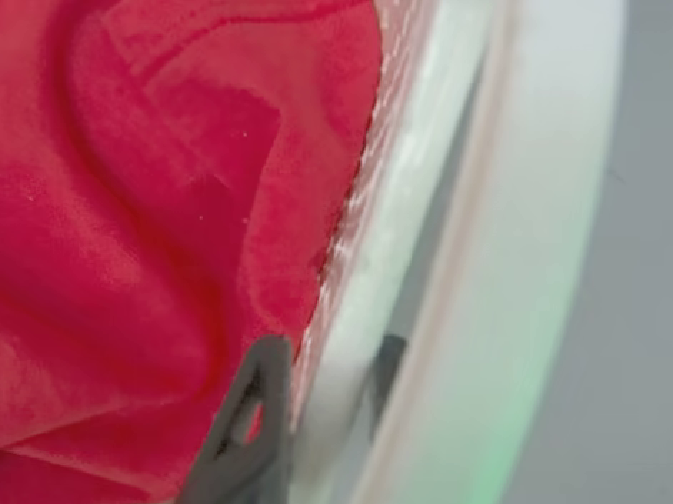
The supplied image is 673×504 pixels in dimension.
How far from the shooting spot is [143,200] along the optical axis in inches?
8.64

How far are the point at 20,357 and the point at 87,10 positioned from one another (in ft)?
0.358

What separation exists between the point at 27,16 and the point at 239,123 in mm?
69

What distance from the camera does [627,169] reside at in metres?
0.259

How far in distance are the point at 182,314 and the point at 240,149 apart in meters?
0.052

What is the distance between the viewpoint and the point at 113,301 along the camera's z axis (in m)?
0.205

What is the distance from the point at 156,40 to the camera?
0.216 meters

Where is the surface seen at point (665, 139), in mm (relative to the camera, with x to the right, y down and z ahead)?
(118, -40, 260)

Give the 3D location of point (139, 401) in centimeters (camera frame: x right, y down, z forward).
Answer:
(-5.6, 4.2, 19.8)

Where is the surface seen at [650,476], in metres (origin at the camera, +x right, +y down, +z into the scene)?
(0.113, 0.080, 0.250)

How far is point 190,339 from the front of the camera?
206 millimetres

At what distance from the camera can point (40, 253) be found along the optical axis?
0.202m

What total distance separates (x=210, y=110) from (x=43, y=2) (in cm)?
5.9

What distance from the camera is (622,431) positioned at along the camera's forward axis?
253mm

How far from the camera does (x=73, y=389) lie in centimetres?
19.0

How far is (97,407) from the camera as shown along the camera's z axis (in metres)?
0.192

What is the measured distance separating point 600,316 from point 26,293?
0.192m
